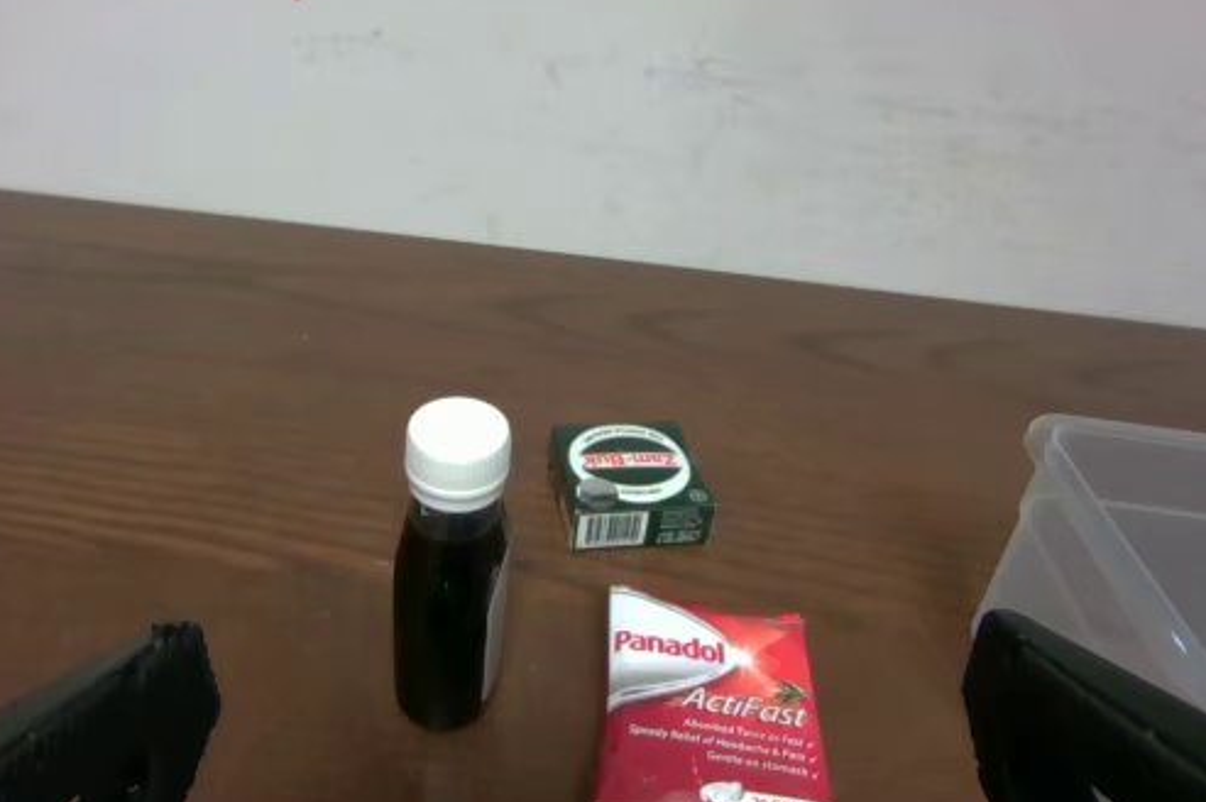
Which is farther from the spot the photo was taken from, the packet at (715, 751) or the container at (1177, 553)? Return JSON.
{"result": "container"}

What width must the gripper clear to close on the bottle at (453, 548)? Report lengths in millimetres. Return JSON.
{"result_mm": 33}

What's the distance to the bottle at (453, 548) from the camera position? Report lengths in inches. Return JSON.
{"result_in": 9.0}

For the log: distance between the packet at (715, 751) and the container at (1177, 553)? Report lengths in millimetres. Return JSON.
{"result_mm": 217}

